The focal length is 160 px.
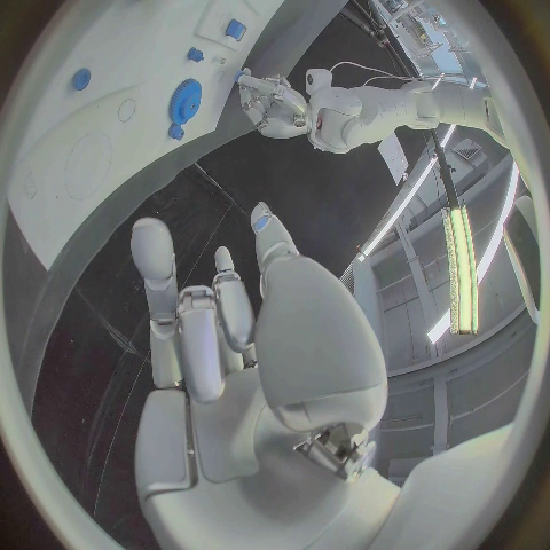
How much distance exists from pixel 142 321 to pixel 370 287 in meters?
2.975

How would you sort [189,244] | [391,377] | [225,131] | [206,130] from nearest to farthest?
[206,130] < [225,131] < [189,244] < [391,377]

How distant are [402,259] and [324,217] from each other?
2.610 meters

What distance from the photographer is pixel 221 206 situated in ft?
2.948

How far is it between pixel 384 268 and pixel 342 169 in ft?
8.733

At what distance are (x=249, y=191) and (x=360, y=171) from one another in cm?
79.1

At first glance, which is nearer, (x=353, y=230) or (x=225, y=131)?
(x=225, y=131)

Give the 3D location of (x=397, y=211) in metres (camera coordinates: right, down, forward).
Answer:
(1.924, -0.763, 1.783)

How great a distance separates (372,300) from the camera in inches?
89.17

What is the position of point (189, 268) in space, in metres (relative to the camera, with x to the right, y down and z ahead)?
(-0.400, -0.023, 0.714)

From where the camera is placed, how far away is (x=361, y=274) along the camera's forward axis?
2.233 metres

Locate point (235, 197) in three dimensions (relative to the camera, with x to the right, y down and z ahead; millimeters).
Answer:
(-228, -413, 973)

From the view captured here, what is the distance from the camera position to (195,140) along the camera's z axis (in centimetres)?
27.0

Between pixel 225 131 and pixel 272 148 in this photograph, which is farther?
pixel 272 148

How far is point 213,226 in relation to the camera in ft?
2.751

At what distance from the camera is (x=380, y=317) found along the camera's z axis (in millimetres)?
2363

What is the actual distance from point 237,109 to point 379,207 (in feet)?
3.767

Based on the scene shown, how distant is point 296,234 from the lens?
108.0 centimetres

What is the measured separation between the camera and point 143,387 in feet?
1.532

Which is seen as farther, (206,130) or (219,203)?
(219,203)

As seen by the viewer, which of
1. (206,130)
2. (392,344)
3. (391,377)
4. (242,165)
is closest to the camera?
(206,130)

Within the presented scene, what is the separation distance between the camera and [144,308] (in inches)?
21.66

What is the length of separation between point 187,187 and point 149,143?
709mm
